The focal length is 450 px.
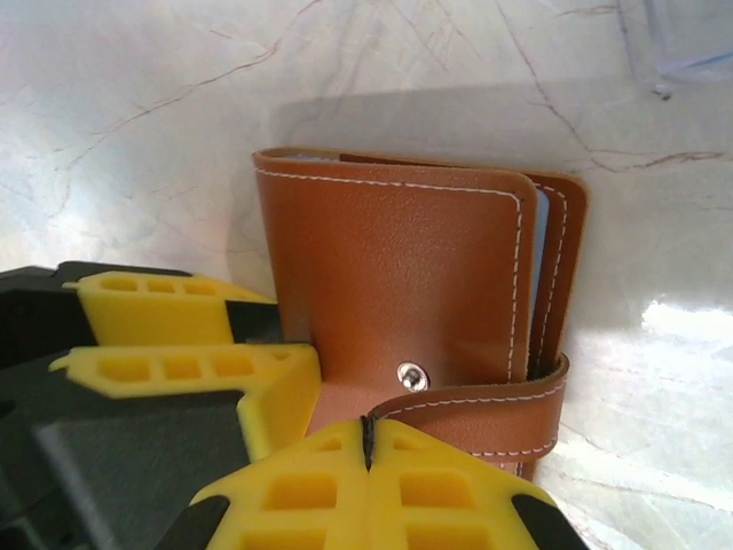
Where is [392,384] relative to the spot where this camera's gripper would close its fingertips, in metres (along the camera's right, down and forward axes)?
(0.006, -0.008, 0.022)

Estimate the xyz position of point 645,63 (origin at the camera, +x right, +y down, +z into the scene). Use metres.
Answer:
(0.049, -0.036, 0.076)

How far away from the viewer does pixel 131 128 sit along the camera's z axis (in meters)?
0.155

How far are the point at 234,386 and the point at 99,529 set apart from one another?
3.7 cm

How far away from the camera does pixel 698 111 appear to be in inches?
2.97

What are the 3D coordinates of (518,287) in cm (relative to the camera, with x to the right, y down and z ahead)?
(3.1, 0.2, 8.9)

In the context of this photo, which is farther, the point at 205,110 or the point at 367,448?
the point at 205,110

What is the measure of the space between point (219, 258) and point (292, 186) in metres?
0.067

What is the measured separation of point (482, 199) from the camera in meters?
0.085

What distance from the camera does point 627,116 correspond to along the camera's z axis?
0.265ft

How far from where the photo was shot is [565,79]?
83mm

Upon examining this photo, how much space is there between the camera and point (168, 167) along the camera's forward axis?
15.4 cm

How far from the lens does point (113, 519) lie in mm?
89

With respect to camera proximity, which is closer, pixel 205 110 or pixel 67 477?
pixel 67 477

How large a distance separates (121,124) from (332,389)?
0.386 ft

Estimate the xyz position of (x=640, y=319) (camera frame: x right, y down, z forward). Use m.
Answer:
(0.060, 0.009, 0.095)

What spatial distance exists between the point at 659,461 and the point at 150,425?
11.5cm

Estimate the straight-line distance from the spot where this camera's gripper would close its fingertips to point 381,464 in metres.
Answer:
0.022

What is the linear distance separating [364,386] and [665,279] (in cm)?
7.4

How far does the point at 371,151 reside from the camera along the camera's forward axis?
0.111 meters

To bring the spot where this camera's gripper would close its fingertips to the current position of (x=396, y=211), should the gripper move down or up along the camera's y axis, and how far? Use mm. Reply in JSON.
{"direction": "up", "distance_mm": 49}

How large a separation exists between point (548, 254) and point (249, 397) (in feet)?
0.229

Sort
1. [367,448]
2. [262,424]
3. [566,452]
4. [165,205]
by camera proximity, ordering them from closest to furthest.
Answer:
[367,448]
[262,424]
[566,452]
[165,205]

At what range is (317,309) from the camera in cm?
12.0

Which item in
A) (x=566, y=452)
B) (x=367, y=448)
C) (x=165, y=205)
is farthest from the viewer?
(x=165, y=205)

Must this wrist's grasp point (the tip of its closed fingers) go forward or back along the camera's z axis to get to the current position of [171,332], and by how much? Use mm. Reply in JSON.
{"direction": "forward", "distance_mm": 46}
